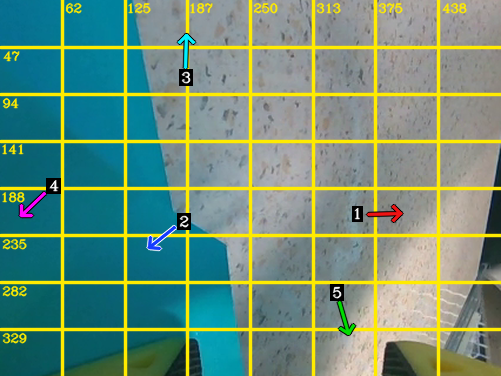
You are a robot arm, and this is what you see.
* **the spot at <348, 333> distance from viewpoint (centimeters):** 19.8
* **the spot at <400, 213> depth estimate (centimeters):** 22.7
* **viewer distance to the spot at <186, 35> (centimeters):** 8.9
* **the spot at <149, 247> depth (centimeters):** 8.6
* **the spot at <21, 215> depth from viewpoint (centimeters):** 6.5
